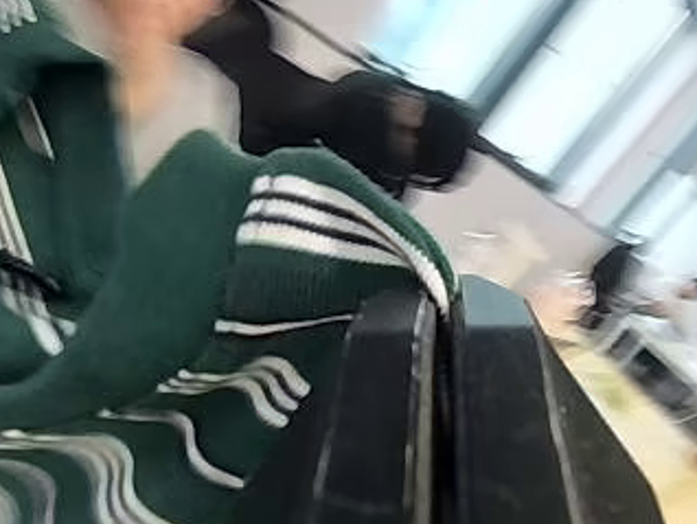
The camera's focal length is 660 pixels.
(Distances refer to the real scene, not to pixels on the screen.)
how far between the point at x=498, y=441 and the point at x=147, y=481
0.070 m.

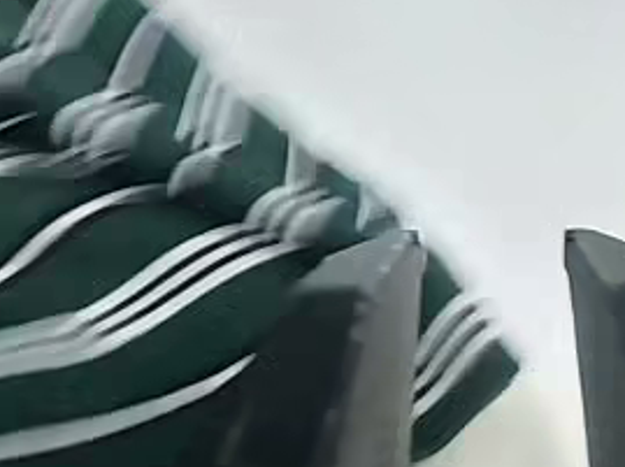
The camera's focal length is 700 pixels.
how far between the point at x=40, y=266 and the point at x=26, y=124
0.053 m.

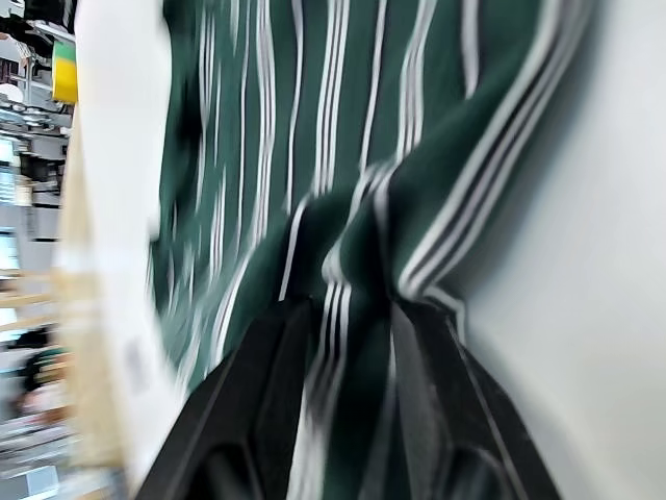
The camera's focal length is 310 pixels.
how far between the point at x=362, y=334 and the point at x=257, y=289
0.039 m.

